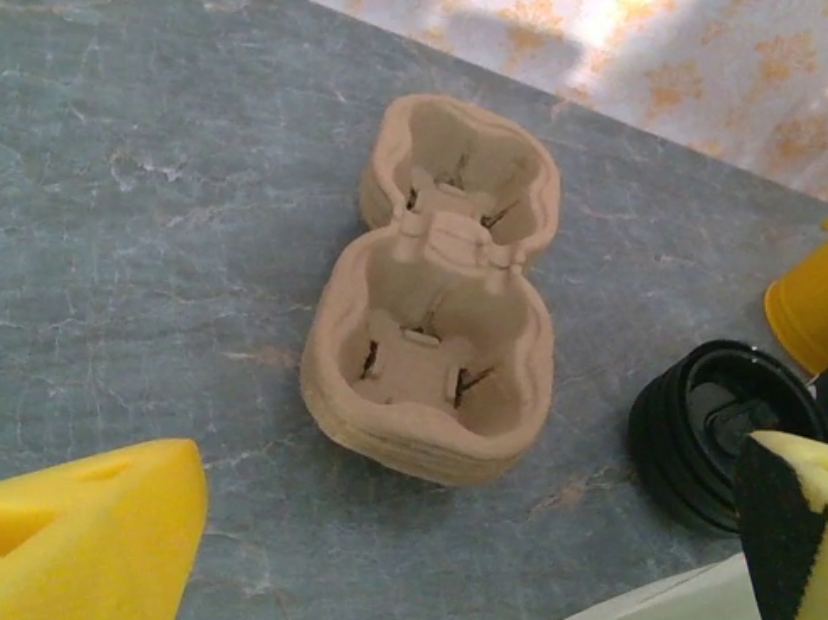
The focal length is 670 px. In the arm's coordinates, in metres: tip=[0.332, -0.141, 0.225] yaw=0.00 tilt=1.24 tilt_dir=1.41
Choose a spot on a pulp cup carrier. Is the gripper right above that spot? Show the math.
Pulp cup carrier: pixel (432, 326)
Spot straight below the gripper: below the picture
Error right in the picture ≈ 0.060 m
Error up in the picture ≈ 0.151 m
Picture right, in the arm's axes = (cos(yaw), sin(yaw)) = (cos(0.00), sin(0.00)) = (1.000, 0.000)
Picture up, in the arm's axes = (-sin(yaw), cos(yaw)) = (0.000, 1.000)
Move = error right × picture right + error up × picture up = 0.060 × (1.000, 0.000) + 0.151 × (0.000, 1.000) = (0.060, 0.151) m
Target = tip + move = (0.332, -0.141) + (0.060, 0.151) = (0.392, 0.010) m
Distance to move = √(0.060² + 0.151²) = 0.162 m
Lined up (within 0.02 m)? 0.162 ≥ 0.02, so no
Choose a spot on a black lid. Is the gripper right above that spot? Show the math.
Black lid: pixel (709, 427)
Spot straight below the gripper: below the picture
Error right in the picture ≈ 0.209 m
Error up in the picture ≈ 0.120 m
Picture right, in the arm's axes = (cos(yaw), sin(yaw)) = (cos(0.00), sin(0.00)) = (1.000, 0.000)
Picture up, in the arm's axes = (-sin(yaw), cos(yaw)) = (0.000, 1.000)
Move = error right × picture right + error up × picture up = 0.209 × (1.000, 0.000) + 0.120 × (0.000, 1.000) = (0.209, 0.120) m
Target = tip + move = (0.332, -0.141) + (0.209, 0.120) = (0.541, -0.021) m
Distance to move = √(0.209² + 0.120²) = 0.241 m
Lined up (within 0.02 m)? 0.241 ≥ 0.02, so no
